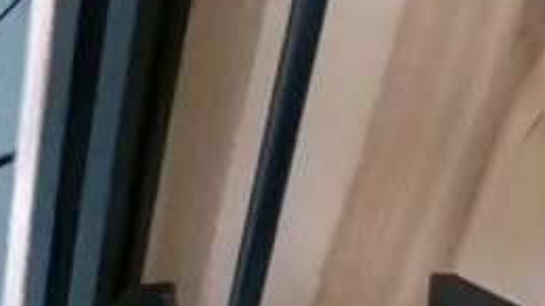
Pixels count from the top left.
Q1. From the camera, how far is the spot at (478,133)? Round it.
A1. 0.13 m

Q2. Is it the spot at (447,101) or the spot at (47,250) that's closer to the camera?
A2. the spot at (447,101)

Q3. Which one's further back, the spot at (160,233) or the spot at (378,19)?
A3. the spot at (160,233)

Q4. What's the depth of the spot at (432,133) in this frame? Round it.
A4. 0.13 m

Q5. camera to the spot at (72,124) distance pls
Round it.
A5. 0.14 m

